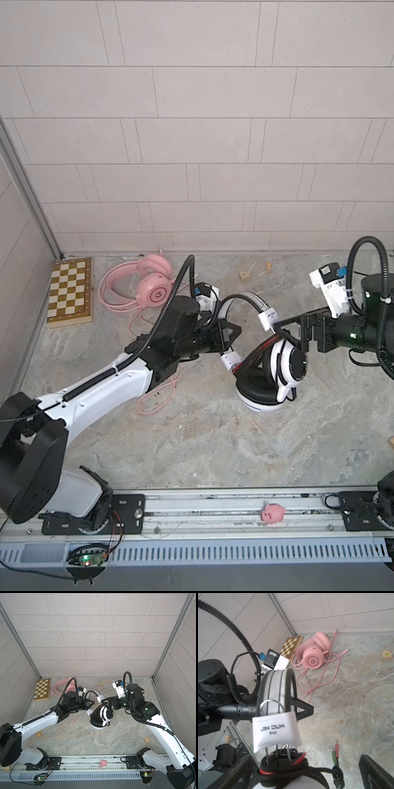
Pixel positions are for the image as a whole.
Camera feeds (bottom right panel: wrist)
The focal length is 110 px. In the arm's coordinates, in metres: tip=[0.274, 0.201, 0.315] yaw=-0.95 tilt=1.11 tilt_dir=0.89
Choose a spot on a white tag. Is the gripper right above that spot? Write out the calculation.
White tag: at (276, 730)
Where the gripper would land: (352, 770)
Error right in the image ≈ -0.024 m
Error up in the image ≈ 0.026 m
Image right, in the arm's axes = (cos(yaw), sin(yaw)) = (cos(-0.95), sin(-0.95)) = (0.582, -0.813)
Image up, in the arm's axes = (-sin(yaw), cos(yaw)) = (0.813, 0.582)
Move = error right * image right + error up * image up = -0.024 * (0.582, -0.813) + 0.026 * (0.813, 0.582) = (0.007, 0.035) m
Target = tip + move = (0.274, 0.201) + (0.007, 0.035) = (0.281, 0.236) m
Distance to move = sqrt(0.007^2 + 0.035^2) = 0.036 m
Lined up (within 0.02 m)? 0.036 >= 0.02, so no
